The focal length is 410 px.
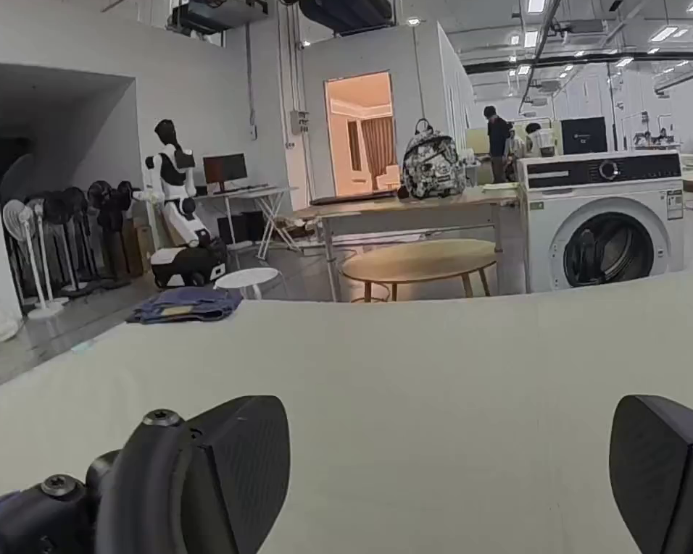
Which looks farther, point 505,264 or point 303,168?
point 303,168

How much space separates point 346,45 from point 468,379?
22.087 ft

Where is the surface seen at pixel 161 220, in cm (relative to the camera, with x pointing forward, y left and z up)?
(493.8, 235.7, 62.5)

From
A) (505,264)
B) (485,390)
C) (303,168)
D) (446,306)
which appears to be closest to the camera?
(485,390)

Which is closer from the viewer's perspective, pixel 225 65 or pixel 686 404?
pixel 686 404

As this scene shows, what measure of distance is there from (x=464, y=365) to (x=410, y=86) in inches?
242.38

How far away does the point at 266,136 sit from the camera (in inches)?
240.76

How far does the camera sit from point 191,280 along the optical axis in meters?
3.720

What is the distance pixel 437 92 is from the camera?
19.109 ft

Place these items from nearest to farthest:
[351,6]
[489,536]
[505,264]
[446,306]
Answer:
1. [489,536]
2. [446,306]
3. [505,264]
4. [351,6]

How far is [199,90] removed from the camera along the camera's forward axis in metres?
5.400

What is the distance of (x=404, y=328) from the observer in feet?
2.736

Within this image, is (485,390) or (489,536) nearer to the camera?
(489,536)

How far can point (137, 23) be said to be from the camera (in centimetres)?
423.0

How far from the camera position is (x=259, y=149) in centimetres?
619.7

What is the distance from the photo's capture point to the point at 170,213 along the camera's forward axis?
3732mm

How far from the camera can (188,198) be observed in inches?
148.85

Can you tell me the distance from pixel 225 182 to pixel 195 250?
7.635ft

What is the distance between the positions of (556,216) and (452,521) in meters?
1.196

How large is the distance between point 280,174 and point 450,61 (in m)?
3.655

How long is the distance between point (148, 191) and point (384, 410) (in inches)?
144.52

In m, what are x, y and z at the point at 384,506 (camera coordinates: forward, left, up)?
(0.386, -0.027, -0.235)

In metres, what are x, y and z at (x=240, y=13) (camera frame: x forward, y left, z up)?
(5.175, 1.763, 3.729)
